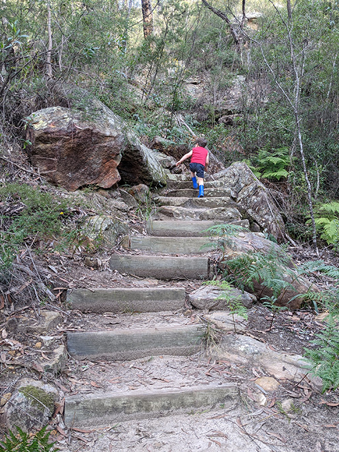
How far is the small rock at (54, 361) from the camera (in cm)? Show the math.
Edges: (65, 346), (44, 371)
True span ~ 25.5 cm
Span in the image = sqrt((65 - 44)**2 + (371 - 346)**2) = 33 px
Focal length ~ 350 px
Distance from the camera = focal length * true span / span in the image = 350 * 25.5 / 33 = 270.5 cm
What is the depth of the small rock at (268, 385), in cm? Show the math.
Edges: (255, 383), (279, 383)
True span ~ 19.8 cm
Span in the image = 279 - 255 = 24 px
Distance from the camera = focal length * true span / span in the image = 350 * 19.8 / 24 = 288.8 cm
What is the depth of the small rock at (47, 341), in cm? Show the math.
Edges: (36, 343), (57, 343)
True span ~ 17.2 cm
Span in the image = 57 - 36 = 21 px
Distance from the camera = focal length * true span / span in the image = 350 * 17.2 / 21 = 286.7 cm
